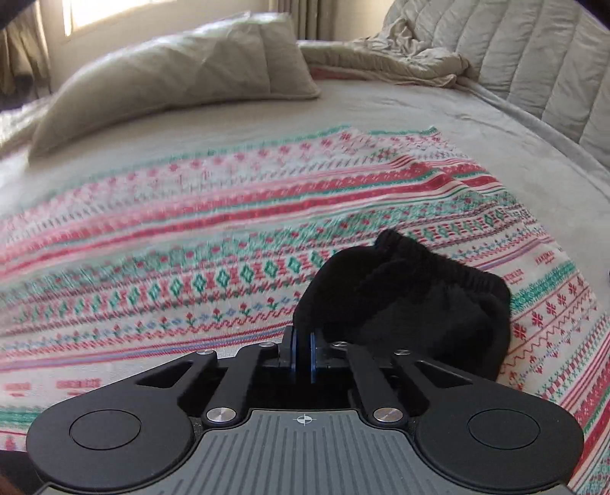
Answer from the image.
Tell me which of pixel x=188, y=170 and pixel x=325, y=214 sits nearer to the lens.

Pixel x=325, y=214.

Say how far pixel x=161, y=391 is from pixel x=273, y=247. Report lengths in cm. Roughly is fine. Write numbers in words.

Sixteen centimetres.

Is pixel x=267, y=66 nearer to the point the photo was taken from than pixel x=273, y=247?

No.

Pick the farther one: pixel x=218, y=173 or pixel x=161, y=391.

Pixel x=218, y=173.

